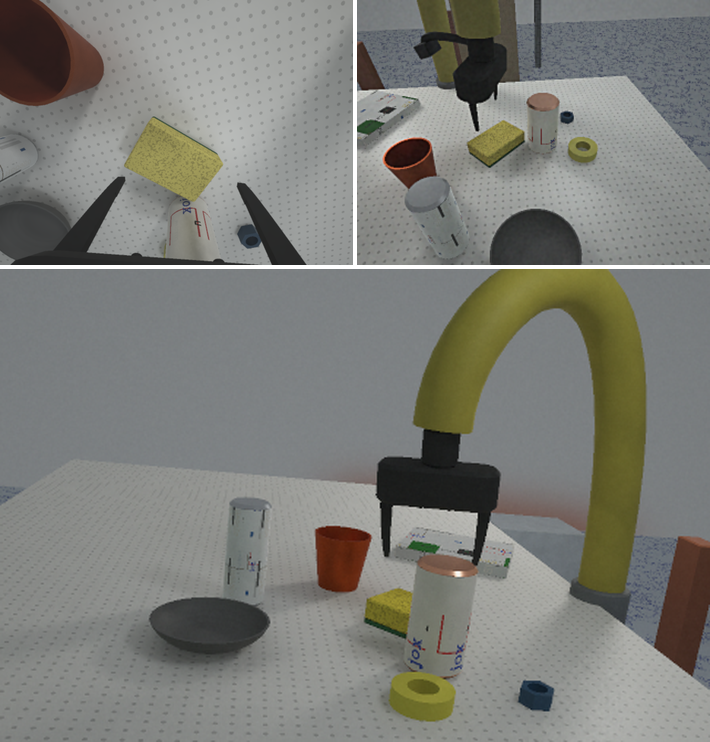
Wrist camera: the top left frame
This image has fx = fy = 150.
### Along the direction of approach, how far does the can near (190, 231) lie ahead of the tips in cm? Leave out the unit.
1.2

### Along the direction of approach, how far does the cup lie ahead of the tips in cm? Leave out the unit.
6.8

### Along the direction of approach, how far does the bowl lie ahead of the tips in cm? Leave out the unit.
5.7

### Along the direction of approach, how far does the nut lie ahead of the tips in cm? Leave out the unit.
6.5

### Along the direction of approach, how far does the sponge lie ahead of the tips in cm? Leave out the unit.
5.4

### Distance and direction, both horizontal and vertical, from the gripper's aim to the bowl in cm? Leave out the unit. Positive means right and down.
[-26.0, 16.0]

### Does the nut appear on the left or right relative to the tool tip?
right

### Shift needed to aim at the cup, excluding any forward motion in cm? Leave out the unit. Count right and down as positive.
[-15.5, -11.0]

